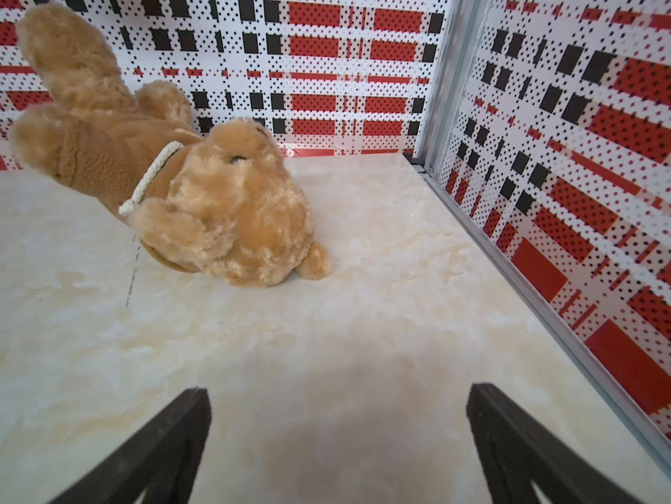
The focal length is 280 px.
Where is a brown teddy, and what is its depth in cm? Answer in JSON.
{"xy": [214, 203], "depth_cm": 18.0}
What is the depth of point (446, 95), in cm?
43.8
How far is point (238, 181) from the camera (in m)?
0.195
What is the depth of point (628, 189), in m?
0.241
